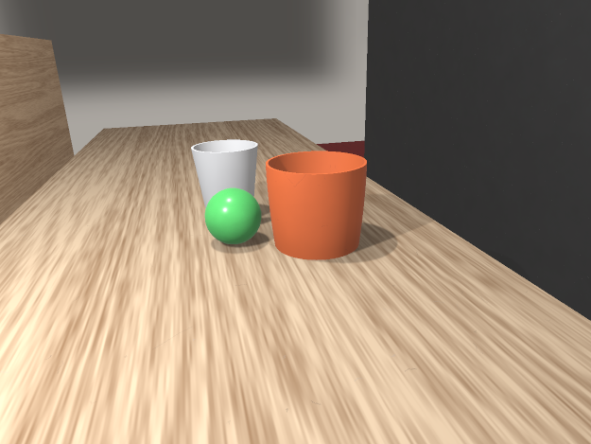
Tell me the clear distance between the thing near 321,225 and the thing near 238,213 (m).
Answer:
approximately 0.011 m
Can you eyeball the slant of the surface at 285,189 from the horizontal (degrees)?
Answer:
approximately 88°
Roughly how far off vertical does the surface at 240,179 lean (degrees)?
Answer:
approximately 7°
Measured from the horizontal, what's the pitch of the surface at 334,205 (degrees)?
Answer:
approximately 87°
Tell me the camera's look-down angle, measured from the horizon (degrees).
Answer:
approximately 21°
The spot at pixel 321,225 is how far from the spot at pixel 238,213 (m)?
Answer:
approximately 0.096 m
